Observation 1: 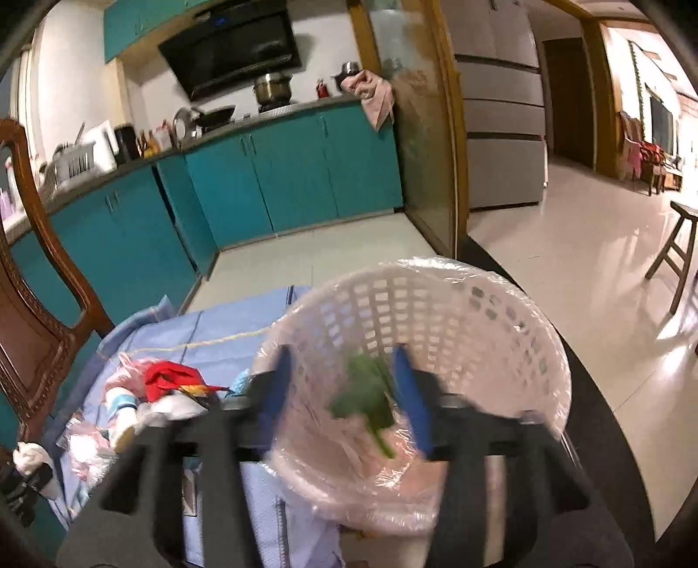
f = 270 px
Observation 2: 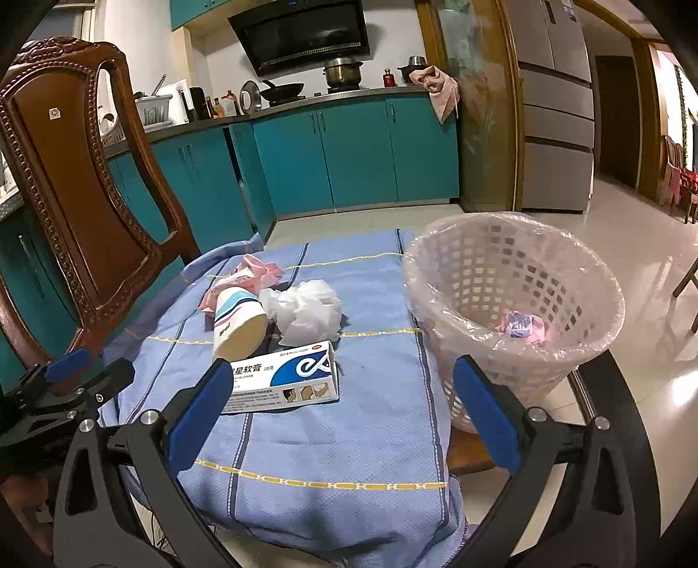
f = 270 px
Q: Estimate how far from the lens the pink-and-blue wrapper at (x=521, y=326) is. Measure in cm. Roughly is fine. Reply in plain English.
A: The camera is 35 cm from the pink-and-blue wrapper at (x=521, y=326).
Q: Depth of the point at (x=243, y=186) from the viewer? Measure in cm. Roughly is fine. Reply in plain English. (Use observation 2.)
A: I'd estimate 134 cm.
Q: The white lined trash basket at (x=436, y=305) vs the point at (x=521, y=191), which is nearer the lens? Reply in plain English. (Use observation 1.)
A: The white lined trash basket at (x=436, y=305), I think.
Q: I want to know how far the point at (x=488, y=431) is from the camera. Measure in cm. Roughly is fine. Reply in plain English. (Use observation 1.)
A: Its depth is about 6 cm.
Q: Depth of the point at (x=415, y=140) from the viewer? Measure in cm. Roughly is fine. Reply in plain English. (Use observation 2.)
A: Maybe 143 cm.
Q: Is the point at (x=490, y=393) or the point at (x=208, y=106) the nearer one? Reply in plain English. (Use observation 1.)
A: Should be the point at (x=490, y=393).
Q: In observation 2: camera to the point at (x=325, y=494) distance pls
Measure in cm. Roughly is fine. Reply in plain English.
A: It's roughly 14 cm from the lens.
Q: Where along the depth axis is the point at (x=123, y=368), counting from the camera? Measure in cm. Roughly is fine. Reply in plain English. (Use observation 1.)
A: The point at (x=123, y=368) sits about 23 cm away.
